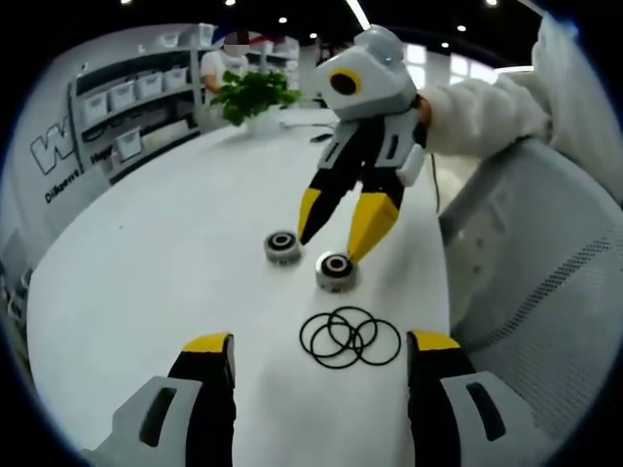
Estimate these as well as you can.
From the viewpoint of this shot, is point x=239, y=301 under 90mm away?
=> no
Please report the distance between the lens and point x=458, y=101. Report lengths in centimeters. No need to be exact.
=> Close to 15cm.
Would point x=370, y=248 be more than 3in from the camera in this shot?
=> yes
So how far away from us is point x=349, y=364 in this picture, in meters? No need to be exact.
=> That's 0.14m.
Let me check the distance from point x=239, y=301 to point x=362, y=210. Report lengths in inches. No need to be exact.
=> Close to 6in.
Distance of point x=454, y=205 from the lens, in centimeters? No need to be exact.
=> 27cm, roughly.
